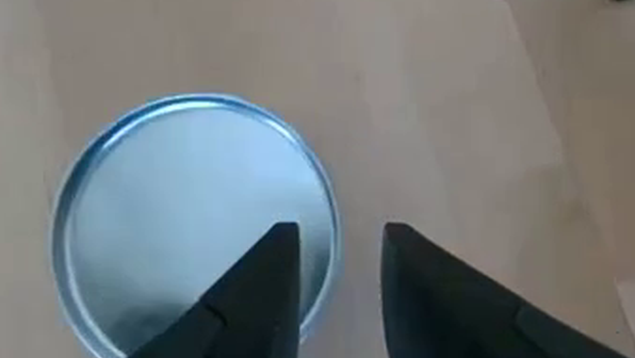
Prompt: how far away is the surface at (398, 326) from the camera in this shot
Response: approx. 0.102 m

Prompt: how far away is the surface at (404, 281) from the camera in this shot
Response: approx. 0.096 m

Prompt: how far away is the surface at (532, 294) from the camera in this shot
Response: approx. 0.228 m

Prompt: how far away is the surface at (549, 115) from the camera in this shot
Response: approx. 0.240 m

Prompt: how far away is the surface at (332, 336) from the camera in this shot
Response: approx. 0.227 m

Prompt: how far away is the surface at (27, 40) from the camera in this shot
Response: approx. 0.252 m

